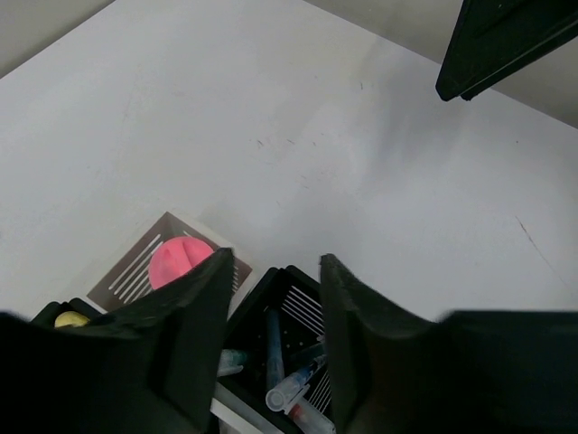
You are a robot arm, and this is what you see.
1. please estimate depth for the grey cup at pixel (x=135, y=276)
10.1 in or so.
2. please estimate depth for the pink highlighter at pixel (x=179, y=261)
8.1 in or so.
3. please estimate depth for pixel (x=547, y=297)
15.1 in or so.
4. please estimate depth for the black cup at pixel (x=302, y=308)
10.7 in or so.
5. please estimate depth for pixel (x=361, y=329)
2.7 in or so.
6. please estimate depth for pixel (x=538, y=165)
18.6 in or so.
